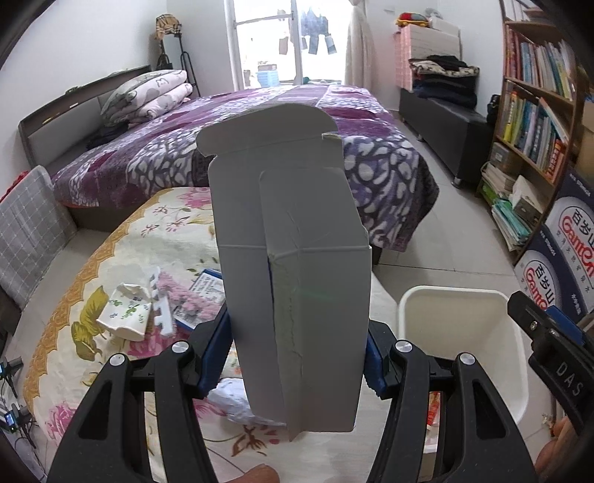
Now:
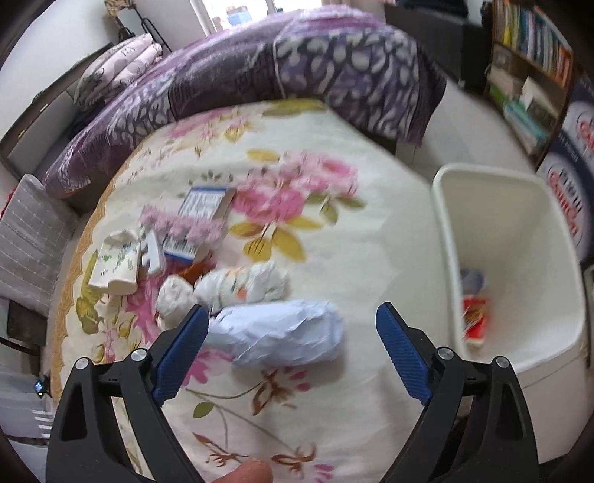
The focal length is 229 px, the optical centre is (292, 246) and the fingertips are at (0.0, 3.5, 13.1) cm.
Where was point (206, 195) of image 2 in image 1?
[216, 280]
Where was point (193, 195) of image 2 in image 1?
[206, 276]
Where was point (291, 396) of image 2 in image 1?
[263, 446]
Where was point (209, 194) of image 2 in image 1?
[219, 281]
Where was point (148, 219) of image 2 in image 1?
[164, 285]
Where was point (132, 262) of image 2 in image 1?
[143, 317]
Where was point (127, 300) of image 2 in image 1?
[129, 344]
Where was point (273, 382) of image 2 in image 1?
[251, 435]
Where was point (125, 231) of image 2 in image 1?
[139, 287]
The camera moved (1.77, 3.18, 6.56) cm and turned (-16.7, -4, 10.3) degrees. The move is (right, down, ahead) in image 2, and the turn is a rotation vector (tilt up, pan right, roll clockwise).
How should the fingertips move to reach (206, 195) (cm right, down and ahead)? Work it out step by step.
Same point in image 1: (216, 280)
Lens distortion: too large to triangulate
Depth by eye ≈ 24.0 cm
Right of the camera ≈ -9.7 cm
Down from the camera ≈ -5.7 cm
From the fingertips = (right, down, depth) - fingertips = (-9.7, -5.7, 24.0) - (0.0, 3.5, 13.1) = (-9.7, -9.2, 10.9) cm
Is that point where the fingertips would close? no
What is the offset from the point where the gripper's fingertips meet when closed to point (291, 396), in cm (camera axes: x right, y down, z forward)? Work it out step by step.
Same point in image 1: (263, 446)
Lens distortion: too large to triangulate
Depth by eye ≈ 14.8 cm
Right of the camera ≈ -0.1 cm
Down from the camera ≈ 11.5 cm
From the fingertips = (right, down, depth) - fingertips = (-0.1, 11.5, 14.8) - (0.0, 3.5, 13.1) = (-0.1, 8.0, 1.7) cm
Is that point where the fingertips would close? no
